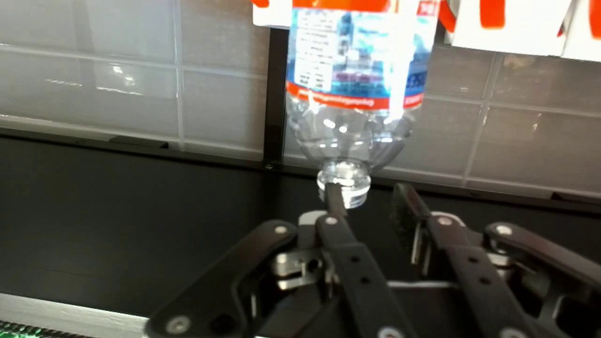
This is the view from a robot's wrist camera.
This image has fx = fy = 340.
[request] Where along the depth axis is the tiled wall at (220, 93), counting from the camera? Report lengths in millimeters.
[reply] roughly 467 millimeters
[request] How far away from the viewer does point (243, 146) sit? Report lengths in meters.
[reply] roughly 0.49 meters
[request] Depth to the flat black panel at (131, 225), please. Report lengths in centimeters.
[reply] roughly 30 centimeters
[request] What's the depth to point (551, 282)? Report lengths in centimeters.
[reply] roughly 10 centimeters
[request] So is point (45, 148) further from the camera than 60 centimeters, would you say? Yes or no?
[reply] no
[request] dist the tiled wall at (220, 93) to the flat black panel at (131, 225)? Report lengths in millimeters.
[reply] roughly 229 millimeters
